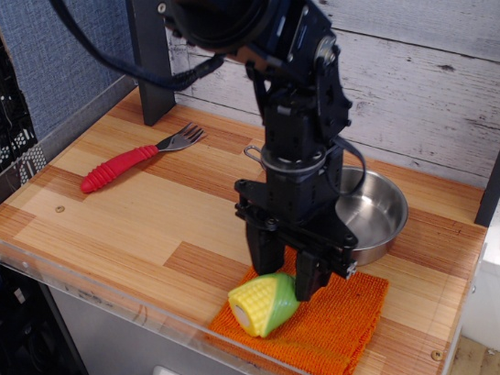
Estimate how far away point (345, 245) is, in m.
0.338
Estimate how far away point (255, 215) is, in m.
0.388
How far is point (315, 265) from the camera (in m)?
0.356
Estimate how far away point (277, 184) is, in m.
0.348
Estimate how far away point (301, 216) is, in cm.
35.3
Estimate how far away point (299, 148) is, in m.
0.322
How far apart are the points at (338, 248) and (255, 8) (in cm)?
18.9
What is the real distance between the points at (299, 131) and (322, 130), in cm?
1.3
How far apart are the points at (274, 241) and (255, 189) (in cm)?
4.2
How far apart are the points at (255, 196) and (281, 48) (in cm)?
13.3
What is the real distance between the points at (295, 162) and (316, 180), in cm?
2.5
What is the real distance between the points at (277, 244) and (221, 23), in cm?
21.2
